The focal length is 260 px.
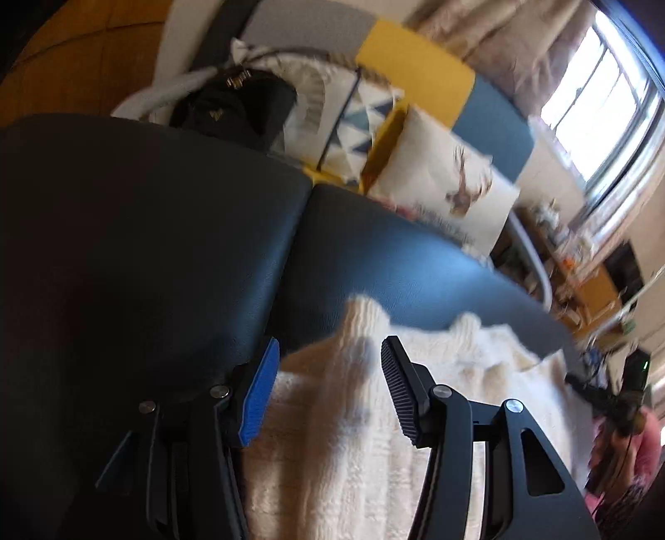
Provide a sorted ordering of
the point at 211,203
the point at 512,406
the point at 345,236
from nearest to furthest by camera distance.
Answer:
the point at 512,406, the point at 211,203, the point at 345,236

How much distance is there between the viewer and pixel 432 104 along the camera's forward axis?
62.2 cm

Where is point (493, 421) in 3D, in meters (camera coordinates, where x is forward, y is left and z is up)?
(0.061, -0.055, -0.048)

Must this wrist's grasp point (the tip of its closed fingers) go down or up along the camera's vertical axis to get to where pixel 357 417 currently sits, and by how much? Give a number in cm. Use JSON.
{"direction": "down", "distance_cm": 3.2}

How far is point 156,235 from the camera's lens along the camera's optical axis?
0.17m

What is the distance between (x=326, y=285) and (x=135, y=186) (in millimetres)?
219

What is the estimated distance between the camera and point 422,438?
63mm

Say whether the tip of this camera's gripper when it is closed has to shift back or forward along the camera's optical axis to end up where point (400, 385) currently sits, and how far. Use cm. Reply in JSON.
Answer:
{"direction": "back", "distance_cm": 4.4}

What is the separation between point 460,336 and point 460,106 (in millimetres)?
804

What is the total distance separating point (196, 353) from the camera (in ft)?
0.47

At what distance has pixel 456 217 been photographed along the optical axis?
0.72 m

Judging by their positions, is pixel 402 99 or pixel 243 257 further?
pixel 402 99

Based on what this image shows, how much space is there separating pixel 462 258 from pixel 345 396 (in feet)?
1.07

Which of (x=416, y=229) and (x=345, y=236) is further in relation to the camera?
(x=416, y=229)

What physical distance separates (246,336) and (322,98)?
24.81 inches

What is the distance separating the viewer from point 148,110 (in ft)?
1.16

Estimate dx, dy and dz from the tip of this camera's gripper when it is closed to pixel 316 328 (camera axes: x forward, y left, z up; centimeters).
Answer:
(6.4, 0.8, -0.4)

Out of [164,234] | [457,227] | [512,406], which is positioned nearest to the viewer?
[512,406]

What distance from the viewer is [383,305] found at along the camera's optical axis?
0.764 ft

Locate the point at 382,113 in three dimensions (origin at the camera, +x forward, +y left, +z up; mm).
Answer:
(583, -152, 451)

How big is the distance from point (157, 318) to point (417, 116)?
0.79 m

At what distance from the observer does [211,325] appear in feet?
0.52

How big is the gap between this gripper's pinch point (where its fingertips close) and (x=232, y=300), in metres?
0.08

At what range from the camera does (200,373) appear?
0.14m

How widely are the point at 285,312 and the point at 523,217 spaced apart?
1.53 meters

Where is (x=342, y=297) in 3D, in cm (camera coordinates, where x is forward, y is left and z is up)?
(22.1, -1.3, -1.7)
